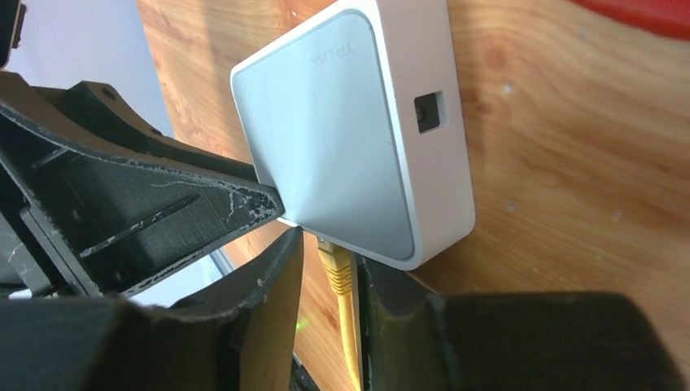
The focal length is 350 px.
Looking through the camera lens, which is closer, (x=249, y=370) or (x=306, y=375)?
(x=249, y=370)

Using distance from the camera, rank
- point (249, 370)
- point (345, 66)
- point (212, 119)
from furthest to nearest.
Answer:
point (212, 119) > point (345, 66) > point (249, 370)

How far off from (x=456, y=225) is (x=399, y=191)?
19 mm

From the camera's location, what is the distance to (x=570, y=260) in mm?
79

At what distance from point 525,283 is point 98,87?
211 mm

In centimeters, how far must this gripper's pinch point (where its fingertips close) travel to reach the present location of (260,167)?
4.3

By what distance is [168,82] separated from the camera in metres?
0.373

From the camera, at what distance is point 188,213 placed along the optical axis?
0.147 metres

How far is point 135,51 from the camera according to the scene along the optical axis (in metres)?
0.417

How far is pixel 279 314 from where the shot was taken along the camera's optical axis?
92 mm

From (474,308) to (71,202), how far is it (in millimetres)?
162

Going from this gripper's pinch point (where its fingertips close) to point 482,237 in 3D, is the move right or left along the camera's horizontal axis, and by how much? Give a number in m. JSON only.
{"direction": "right", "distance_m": 0.045}

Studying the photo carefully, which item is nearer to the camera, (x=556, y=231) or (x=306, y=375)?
(x=556, y=231)

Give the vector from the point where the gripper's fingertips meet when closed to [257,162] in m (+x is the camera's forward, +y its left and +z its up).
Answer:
(0.007, 0.032, 0.032)

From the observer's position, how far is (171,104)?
1.297ft

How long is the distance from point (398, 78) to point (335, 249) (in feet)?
0.256

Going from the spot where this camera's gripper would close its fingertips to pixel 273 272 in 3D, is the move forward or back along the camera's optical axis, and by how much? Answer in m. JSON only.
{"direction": "back", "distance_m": 0.056}

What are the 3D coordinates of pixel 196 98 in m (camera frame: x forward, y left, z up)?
(0.299, 0.125, 0.081)

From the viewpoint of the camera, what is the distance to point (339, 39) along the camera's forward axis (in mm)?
85

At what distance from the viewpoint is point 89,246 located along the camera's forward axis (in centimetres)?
13.9

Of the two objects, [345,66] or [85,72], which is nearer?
[345,66]

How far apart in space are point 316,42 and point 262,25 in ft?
0.266

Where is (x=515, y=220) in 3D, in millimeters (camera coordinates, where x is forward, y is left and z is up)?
(87, -43, -7)

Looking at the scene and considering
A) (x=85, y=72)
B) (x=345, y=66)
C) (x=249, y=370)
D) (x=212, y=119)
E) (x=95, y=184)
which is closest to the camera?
(x=249, y=370)

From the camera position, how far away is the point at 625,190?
6.5 centimetres

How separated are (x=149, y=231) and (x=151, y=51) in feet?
1.065

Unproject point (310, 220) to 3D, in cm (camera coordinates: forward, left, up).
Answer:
(13.3, 1.2, -1.0)
